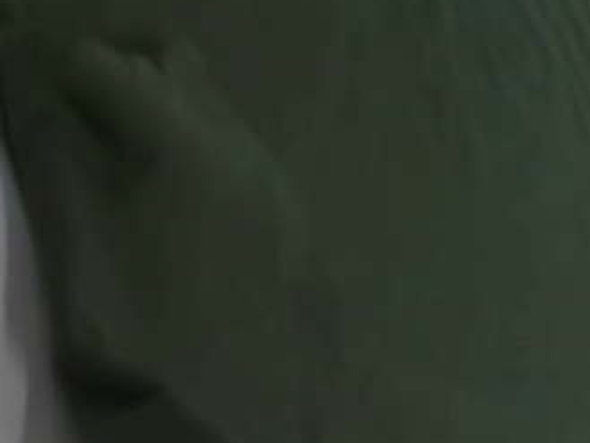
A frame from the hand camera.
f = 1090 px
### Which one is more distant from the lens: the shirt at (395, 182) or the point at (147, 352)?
the shirt at (395, 182)

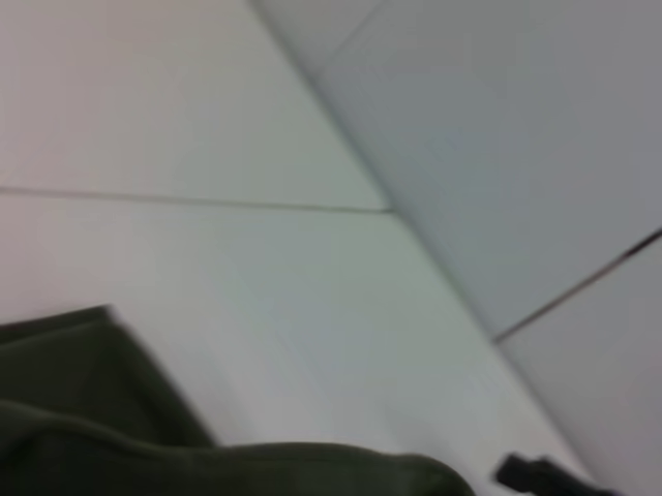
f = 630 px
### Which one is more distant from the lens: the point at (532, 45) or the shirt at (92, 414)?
the point at (532, 45)

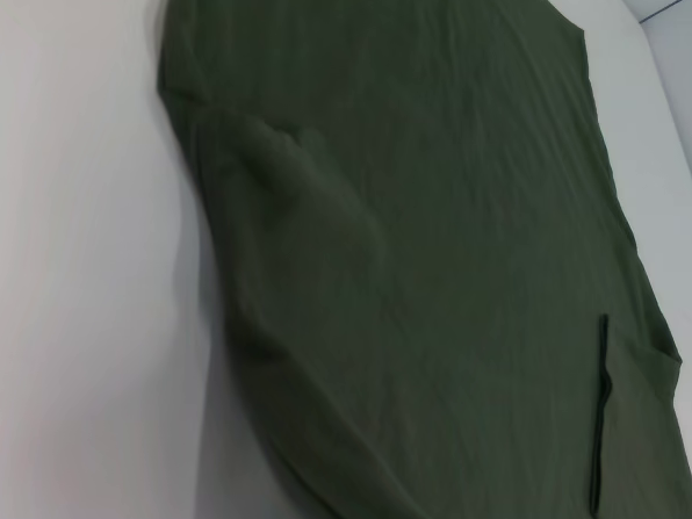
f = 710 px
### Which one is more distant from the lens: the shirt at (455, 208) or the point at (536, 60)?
the point at (536, 60)

